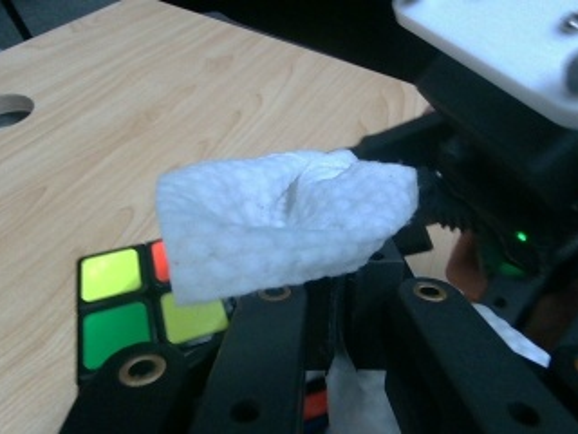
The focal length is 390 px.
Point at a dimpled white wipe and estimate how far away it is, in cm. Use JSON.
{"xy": [280, 212], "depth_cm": 9.4}
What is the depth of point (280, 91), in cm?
37.1
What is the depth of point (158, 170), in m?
0.29
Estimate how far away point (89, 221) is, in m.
0.26
